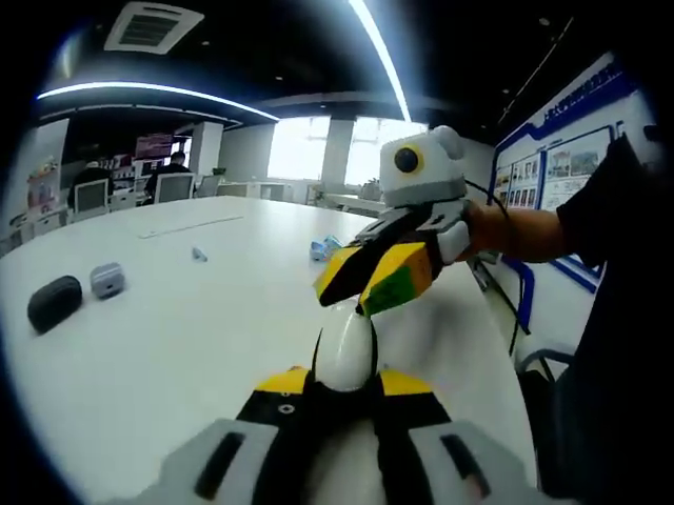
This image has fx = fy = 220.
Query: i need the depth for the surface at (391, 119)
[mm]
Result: 4050
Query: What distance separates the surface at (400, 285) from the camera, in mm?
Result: 113
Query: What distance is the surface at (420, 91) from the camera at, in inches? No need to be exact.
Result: 106
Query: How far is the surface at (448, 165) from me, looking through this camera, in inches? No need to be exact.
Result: 6
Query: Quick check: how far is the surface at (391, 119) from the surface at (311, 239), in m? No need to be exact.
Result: 4.98
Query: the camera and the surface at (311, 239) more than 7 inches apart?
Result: Yes
